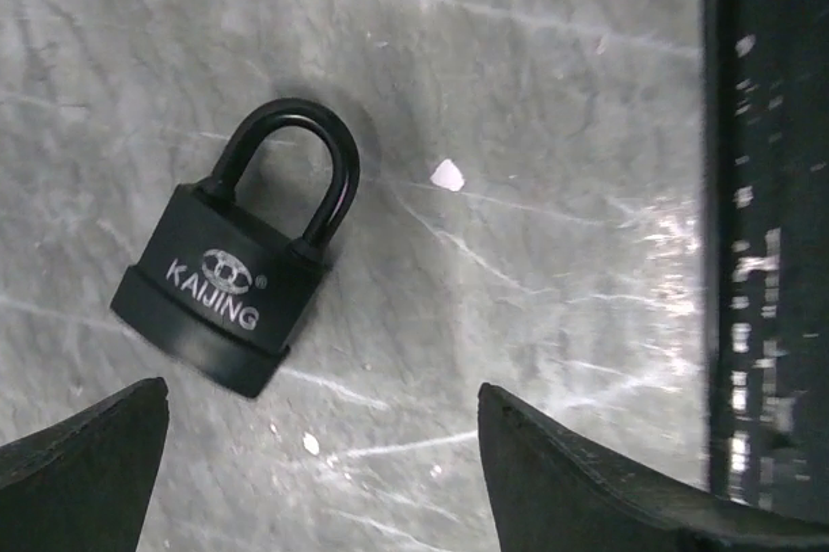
For the gripper to distance itself from the padlock, does it need to move left or right?

right

Ignoring horizontal offset, is the shackle down or up from the padlock in the frame?

up

